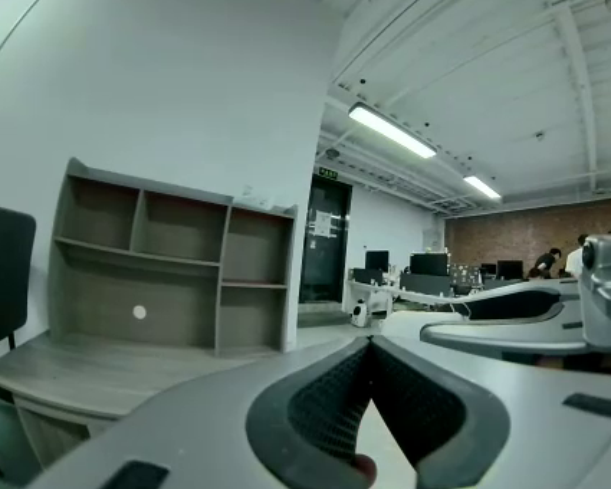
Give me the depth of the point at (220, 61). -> 84.9 centimeters
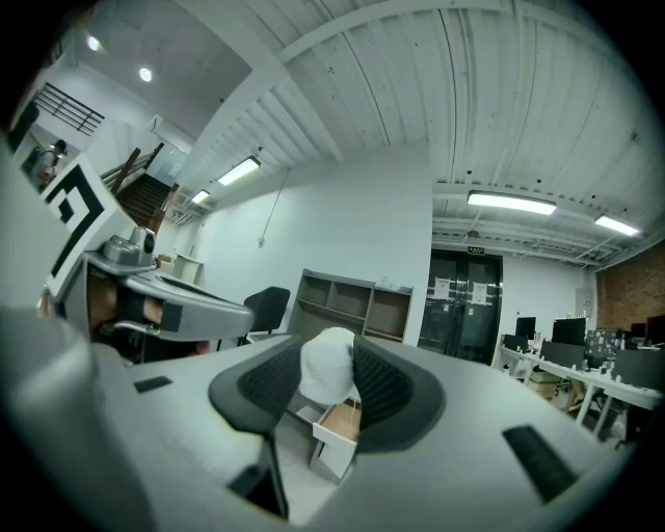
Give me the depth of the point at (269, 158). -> 208.2 centimeters
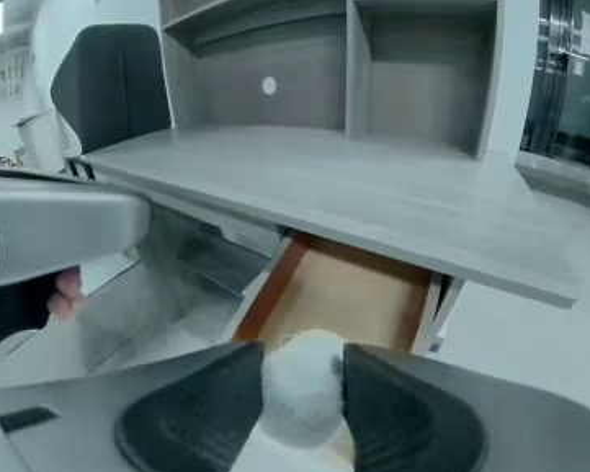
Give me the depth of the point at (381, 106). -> 50.4 centimeters
